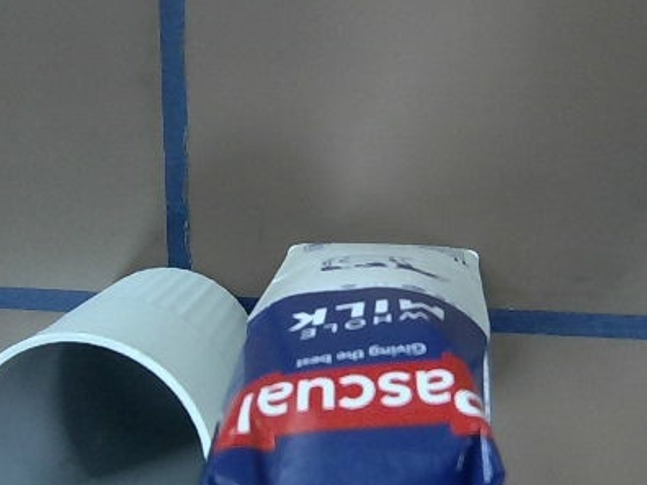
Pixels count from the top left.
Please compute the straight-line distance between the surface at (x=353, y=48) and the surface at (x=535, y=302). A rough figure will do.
Looks like 120 millimetres.

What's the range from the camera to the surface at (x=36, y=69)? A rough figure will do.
Around 301 millimetres.

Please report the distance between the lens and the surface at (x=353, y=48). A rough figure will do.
About 285 millimetres from the camera.

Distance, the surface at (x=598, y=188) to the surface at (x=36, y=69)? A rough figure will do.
I'd say 222 millimetres.

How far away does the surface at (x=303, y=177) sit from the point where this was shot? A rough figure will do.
Around 297 millimetres.

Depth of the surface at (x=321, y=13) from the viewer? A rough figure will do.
About 283 millimetres.

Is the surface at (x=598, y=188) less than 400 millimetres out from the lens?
Yes

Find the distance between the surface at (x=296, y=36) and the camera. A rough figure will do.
It's roughly 286 millimetres from the lens.

